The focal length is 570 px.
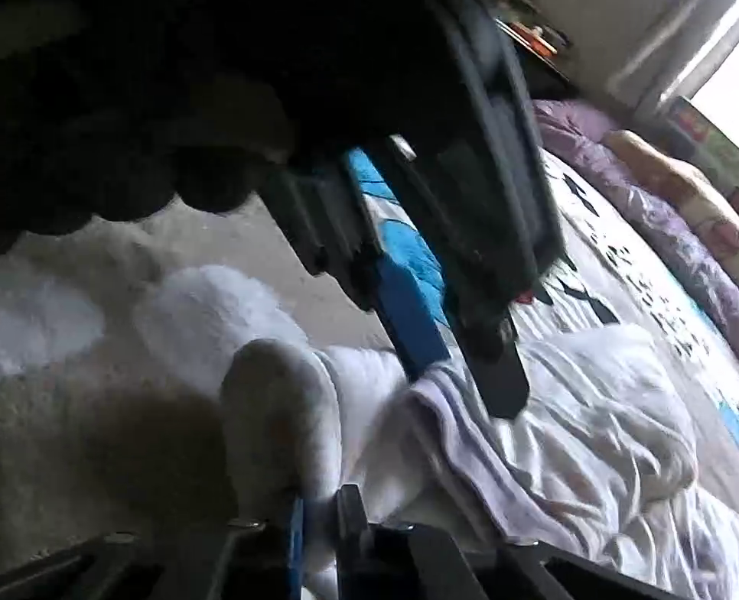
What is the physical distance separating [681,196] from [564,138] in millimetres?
340

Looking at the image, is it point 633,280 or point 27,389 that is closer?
point 27,389

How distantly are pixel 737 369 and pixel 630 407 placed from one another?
0.90m

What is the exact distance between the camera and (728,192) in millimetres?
1452

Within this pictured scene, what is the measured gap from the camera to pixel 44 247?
0.569 ft

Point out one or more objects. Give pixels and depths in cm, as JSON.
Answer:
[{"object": "purple hem", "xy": [446, 408], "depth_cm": 17.5}]

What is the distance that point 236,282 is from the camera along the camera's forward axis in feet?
0.71

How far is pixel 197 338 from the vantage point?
185 millimetres

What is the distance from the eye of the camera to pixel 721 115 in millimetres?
1528

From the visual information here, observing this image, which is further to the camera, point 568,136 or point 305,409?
point 568,136

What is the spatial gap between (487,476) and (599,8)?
2.07 metres

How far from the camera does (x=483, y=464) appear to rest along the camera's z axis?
6.69 inches

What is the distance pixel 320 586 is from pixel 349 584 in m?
0.04

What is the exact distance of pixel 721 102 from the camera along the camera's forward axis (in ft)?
5.01

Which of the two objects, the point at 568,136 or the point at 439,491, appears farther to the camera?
the point at 568,136

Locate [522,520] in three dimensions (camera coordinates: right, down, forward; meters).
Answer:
(0.050, 0.068, 0.167)

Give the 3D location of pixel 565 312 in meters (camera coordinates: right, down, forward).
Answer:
(0.151, 0.007, 0.420)

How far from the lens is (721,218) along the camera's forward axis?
3.967ft
